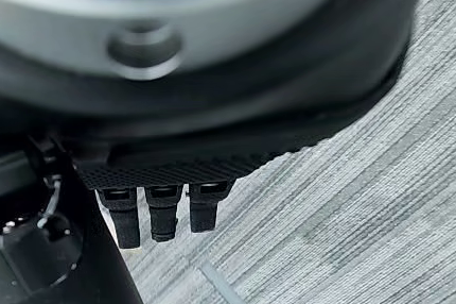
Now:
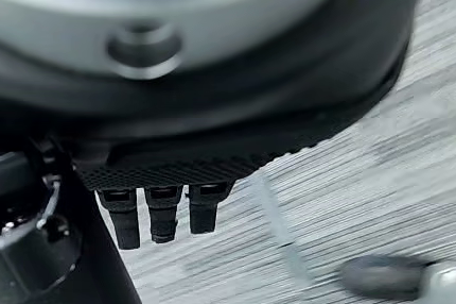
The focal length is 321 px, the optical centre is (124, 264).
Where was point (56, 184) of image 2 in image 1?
on the gripper
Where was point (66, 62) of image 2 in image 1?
on the gripper
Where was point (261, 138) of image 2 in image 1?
on the gripper
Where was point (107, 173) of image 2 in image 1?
on the gripper
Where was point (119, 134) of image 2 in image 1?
on the gripper
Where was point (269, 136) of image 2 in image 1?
on the gripper
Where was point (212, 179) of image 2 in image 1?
on the gripper
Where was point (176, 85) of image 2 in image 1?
on the gripper
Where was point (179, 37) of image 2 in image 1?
on the gripper
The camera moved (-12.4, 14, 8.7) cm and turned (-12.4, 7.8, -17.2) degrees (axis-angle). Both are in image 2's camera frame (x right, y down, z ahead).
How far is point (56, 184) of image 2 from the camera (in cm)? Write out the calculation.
In image 1: it moves with the camera, so can't triangulate
Estimated depth: about 6.6 cm
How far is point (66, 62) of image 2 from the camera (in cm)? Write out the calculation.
In image 1: it moves with the camera, so can't triangulate
Estimated depth: about 4.6 cm
